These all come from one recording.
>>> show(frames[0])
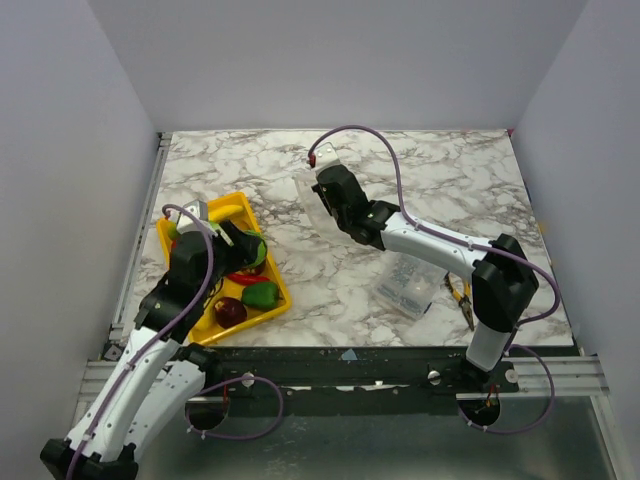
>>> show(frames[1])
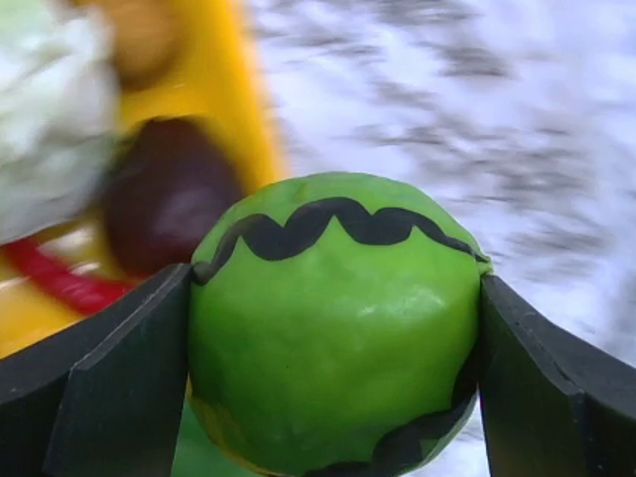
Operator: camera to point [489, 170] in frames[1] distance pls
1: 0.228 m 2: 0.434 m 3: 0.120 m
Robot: 2
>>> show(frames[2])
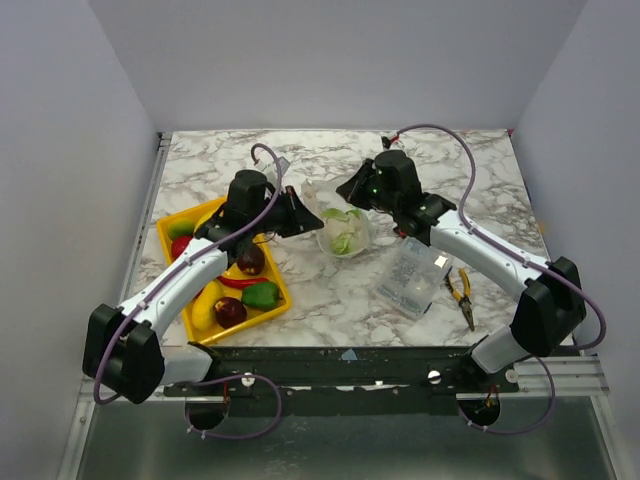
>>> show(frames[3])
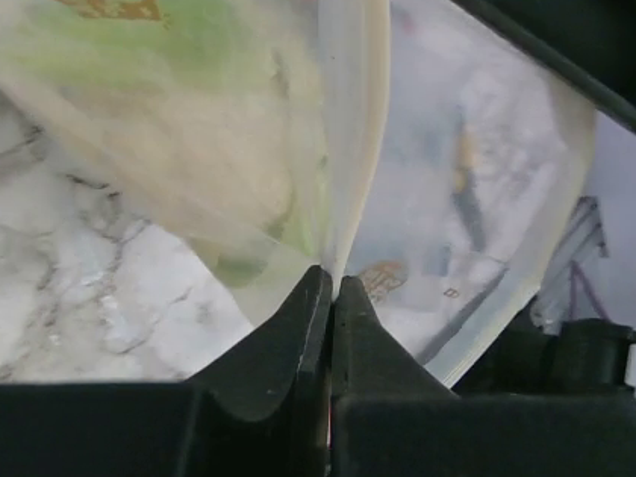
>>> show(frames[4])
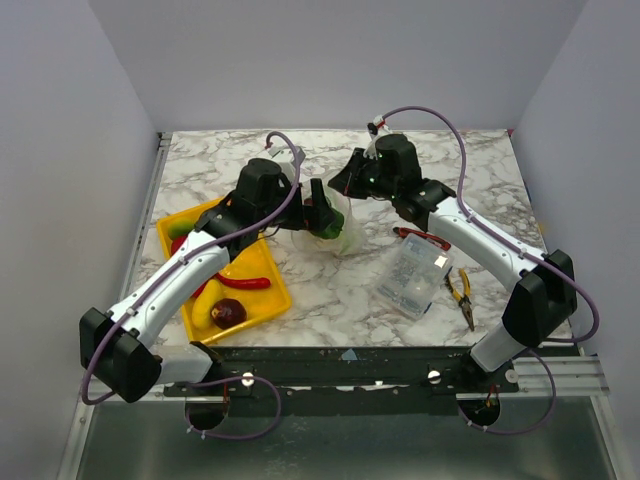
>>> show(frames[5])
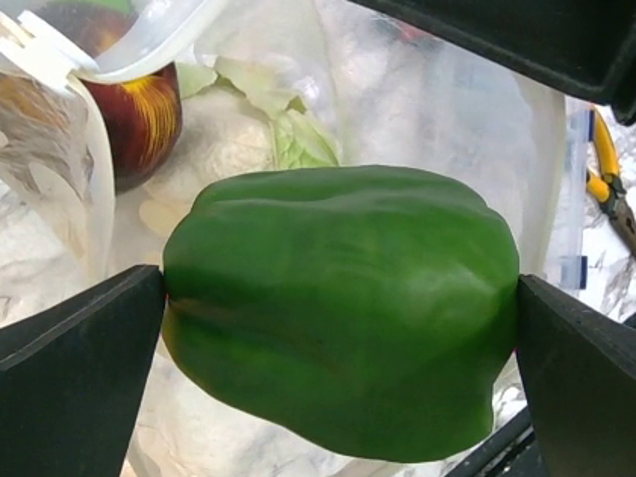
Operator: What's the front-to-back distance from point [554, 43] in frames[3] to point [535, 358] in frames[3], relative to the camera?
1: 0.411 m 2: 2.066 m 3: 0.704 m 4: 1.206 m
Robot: 1
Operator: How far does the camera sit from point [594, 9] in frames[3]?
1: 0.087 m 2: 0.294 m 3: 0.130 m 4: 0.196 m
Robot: 3
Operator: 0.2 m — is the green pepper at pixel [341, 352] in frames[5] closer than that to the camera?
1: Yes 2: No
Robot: 1
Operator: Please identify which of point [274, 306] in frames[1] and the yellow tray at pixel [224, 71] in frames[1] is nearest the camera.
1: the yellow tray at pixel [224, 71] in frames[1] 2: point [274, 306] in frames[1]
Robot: 2
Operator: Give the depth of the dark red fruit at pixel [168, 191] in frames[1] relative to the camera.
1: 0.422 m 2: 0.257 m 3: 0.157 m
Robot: 2
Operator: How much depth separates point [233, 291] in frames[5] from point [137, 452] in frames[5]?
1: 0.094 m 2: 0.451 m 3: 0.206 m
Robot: 3
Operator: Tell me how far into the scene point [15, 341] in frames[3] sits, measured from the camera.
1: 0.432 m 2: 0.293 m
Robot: 2
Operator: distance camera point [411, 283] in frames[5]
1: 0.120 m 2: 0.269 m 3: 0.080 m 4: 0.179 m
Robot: 1
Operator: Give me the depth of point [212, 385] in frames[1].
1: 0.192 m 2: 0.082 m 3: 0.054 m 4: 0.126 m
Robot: 4
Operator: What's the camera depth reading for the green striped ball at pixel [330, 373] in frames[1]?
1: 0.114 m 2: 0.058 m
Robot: 1
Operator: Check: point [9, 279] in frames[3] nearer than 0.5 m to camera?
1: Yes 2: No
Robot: 1
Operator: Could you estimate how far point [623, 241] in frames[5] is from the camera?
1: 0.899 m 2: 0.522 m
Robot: 2
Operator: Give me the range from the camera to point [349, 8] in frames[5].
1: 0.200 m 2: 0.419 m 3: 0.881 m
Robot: 2
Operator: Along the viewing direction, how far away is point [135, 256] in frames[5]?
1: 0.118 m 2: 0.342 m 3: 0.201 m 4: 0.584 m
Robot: 2
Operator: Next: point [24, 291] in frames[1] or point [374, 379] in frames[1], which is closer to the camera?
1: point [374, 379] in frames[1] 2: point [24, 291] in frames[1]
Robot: 1
